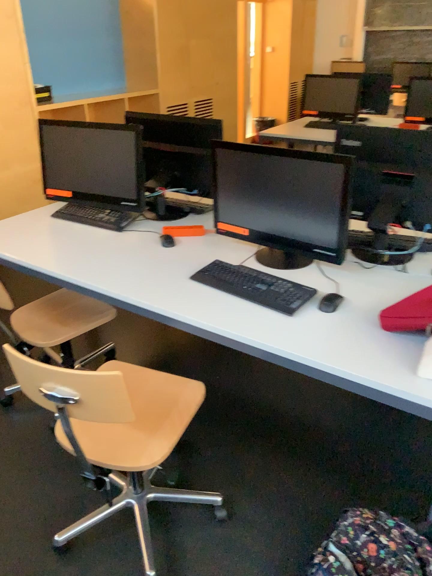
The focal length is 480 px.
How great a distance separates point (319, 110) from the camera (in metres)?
4.68

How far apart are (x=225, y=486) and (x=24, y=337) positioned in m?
1.04

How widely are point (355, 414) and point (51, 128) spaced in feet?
6.47

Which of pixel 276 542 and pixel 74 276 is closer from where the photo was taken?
pixel 276 542

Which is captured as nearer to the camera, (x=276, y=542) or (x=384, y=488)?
(x=276, y=542)

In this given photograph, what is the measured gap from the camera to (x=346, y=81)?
4504 mm

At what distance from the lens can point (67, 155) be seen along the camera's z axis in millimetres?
2324

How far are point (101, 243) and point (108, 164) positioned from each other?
38 centimetres

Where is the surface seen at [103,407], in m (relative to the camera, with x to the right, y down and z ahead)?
(-0.28, 0.32, 1.21)

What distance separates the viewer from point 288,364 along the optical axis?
1.39 metres

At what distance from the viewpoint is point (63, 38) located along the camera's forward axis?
14.3ft

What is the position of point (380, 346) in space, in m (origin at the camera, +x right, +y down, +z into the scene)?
(0.48, 0.19, 1.39)

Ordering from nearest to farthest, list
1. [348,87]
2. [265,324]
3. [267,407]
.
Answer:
[265,324]
[267,407]
[348,87]

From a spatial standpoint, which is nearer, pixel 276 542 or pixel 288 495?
pixel 276 542

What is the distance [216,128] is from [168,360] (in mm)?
1223

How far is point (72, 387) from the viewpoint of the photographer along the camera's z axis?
1.18m

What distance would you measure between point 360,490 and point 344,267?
0.84 metres

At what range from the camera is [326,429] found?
208 cm

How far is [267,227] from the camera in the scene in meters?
1.85

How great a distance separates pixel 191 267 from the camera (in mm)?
1907

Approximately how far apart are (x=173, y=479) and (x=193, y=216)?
1241 millimetres

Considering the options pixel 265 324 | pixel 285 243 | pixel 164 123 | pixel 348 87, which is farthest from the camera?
pixel 348 87

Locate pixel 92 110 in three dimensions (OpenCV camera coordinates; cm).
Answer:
(-107, -150, 418)
